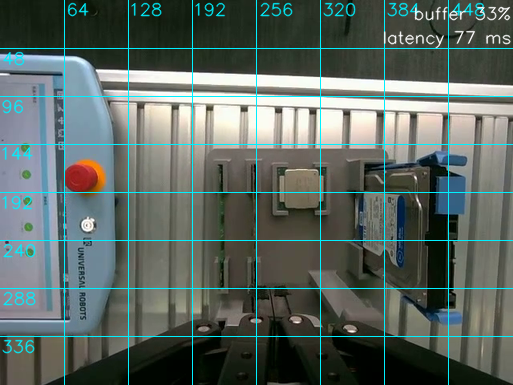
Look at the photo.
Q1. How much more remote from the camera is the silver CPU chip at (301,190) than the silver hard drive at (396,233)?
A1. ~8.7 centimetres

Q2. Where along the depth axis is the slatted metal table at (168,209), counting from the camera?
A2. ~36.9 centimetres

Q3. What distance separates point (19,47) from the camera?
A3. ~118.2 centimetres

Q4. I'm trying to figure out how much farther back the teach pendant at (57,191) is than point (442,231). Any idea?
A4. ~11.1 centimetres

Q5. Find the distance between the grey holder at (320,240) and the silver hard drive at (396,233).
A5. ~11.5 centimetres

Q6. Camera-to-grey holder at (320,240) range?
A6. ~36.7 centimetres

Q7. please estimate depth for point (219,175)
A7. ~33.9 centimetres

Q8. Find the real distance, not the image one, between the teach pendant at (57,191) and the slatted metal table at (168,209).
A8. ~11.5 centimetres

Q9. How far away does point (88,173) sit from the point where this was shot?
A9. ~30.7 centimetres

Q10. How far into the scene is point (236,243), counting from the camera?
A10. ~36.4 centimetres

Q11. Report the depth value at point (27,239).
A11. ~33.5 centimetres

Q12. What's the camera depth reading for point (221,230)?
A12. ~35.1 centimetres

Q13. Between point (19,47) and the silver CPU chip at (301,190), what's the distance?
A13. ~137.8 centimetres

